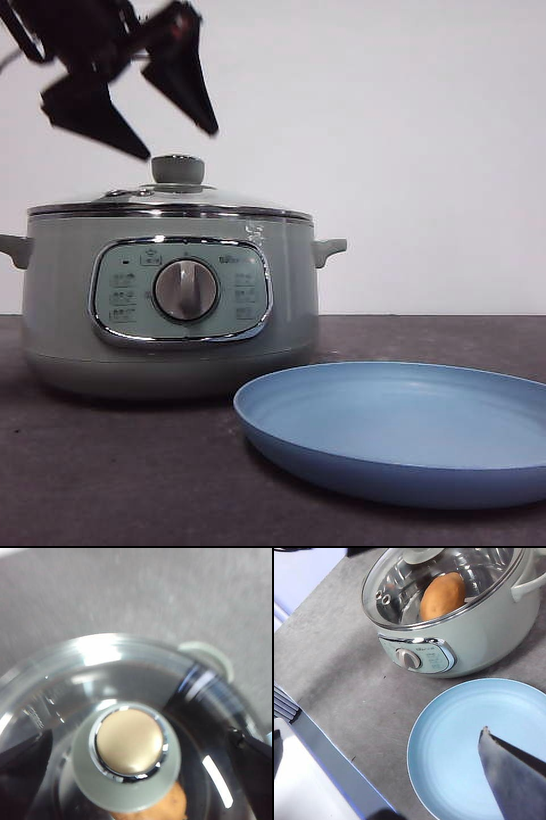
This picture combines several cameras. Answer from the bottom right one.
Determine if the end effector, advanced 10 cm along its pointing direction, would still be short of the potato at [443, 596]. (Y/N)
Y
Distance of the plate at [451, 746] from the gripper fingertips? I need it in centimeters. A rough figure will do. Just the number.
28
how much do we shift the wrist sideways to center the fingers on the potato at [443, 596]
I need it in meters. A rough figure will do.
0.09 right
